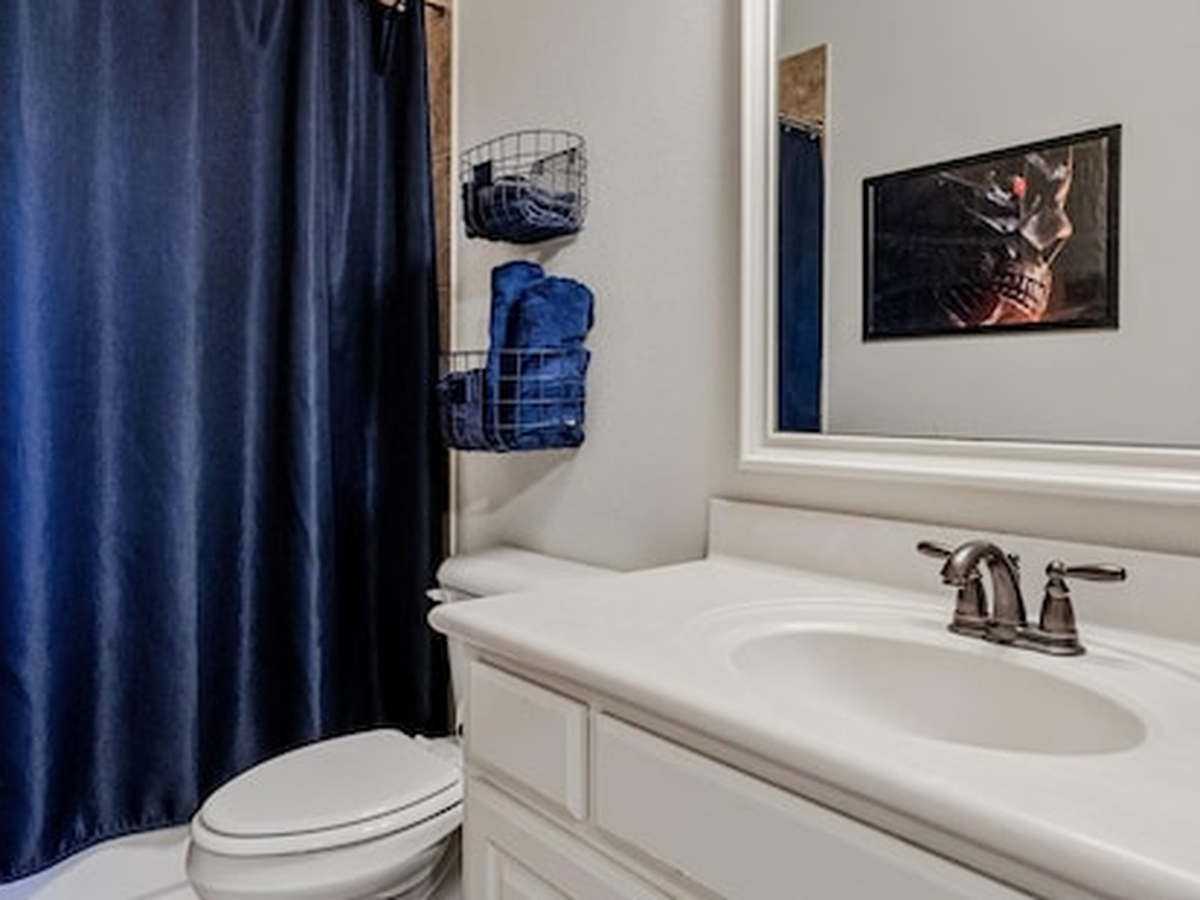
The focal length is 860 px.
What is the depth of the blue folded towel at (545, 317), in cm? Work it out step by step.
Edges: (509, 312), (595, 312)
Real span ≈ 15.6 cm
Span in the image = 595 - 509 = 86 px
Distance from the camera = focal length * real span / span in the image = 860 * 15.6 / 86 = 156.0 cm
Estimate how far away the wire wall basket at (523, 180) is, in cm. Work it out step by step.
Edges: (459, 186), (586, 186)
Real span ≈ 24.1 cm
Span in the image = 586 - 459 = 127 px
Distance from the camera = focal length * real span / span in the image = 860 * 24.1 / 127 = 163.2 cm
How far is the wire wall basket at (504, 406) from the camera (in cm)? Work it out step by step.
Edges: (437, 399), (586, 399)
Real span ≈ 27.1 cm
Span in the image = 586 - 437 = 149 px
Distance from the camera = focal length * real span / span in the image = 860 * 27.1 / 149 = 156.4 cm
